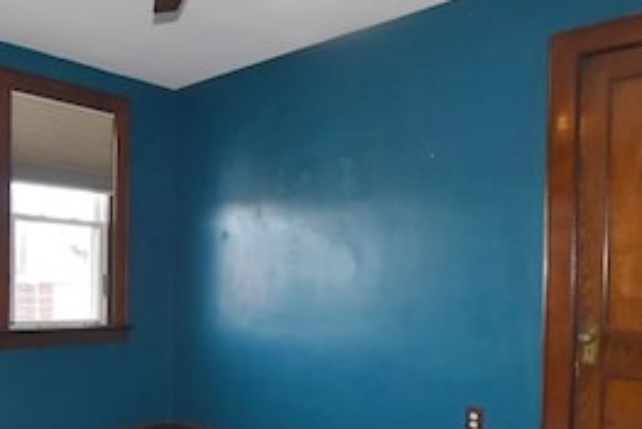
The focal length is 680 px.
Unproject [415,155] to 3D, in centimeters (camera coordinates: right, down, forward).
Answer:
(47, -29, 393)

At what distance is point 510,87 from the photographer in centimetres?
367

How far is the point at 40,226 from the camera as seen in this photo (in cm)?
420

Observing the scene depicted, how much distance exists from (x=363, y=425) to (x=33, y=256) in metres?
2.31

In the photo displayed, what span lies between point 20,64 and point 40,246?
1.13m

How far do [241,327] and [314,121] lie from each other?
1.42 metres

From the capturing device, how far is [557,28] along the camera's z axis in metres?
3.56

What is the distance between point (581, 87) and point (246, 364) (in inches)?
97.9

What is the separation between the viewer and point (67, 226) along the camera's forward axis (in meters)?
4.36

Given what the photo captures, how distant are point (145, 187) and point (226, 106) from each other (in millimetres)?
808

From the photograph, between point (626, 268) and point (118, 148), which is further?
point (118, 148)

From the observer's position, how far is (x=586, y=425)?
3.28 metres

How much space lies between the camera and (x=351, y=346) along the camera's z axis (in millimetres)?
4042

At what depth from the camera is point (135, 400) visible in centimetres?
455

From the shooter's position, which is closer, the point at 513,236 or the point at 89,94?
the point at 513,236

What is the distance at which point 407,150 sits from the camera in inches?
156

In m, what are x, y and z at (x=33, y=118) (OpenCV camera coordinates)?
(-1.82, -0.60, 4.15)

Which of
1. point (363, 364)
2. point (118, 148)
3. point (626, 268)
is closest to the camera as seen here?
point (626, 268)

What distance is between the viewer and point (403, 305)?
3.88 metres

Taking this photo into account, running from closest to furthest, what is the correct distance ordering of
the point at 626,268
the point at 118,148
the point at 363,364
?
the point at 626,268 → the point at 363,364 → the point at 118,148

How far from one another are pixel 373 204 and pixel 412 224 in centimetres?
28

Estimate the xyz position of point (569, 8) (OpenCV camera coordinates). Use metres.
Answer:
(1.09, -0.91, 3.54)
